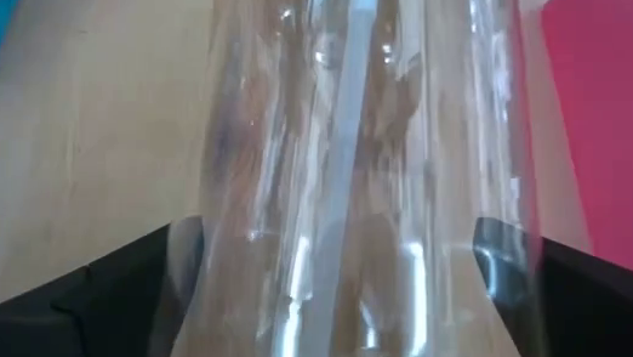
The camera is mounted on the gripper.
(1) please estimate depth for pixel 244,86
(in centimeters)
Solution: Depth: 13.2 centimeters.
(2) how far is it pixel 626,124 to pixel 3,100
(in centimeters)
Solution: Roughly 21.3 centimeters.
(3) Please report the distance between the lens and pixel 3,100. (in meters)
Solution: Maybe 0.103 meters.
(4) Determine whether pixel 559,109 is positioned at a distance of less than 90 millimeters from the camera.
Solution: no
